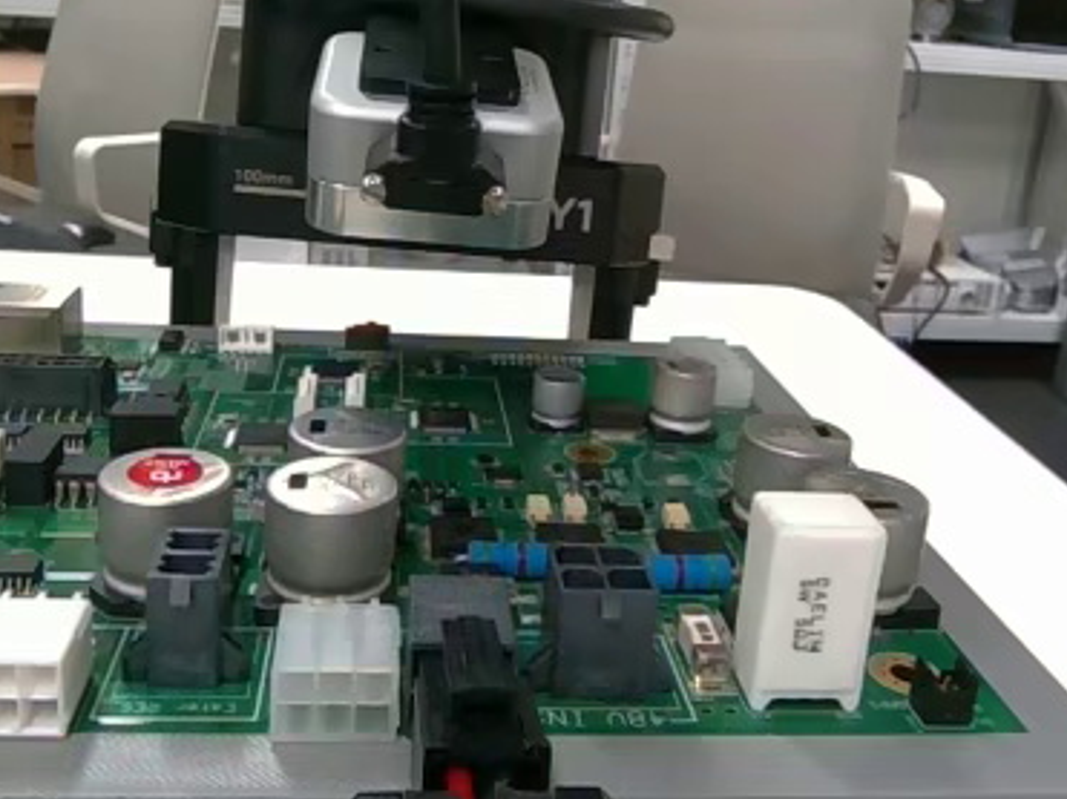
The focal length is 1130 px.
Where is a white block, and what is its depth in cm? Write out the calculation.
Pixel: (806, 602)
Endpoints: (796, 699), (822, 496)
Size in pixels = √((822 − 796)² + (699 − 496)²) = 205 px
Physical size ≈ 2.5 cm
Depth = focal length × physical size ÷ size in pixels = 1130 × 2.5 ÷ 205 = 13.8 cm
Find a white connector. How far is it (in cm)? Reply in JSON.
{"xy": [1, 668], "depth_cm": 12.7}
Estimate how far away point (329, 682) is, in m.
0.128
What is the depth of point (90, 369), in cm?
21.4
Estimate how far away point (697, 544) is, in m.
0.176
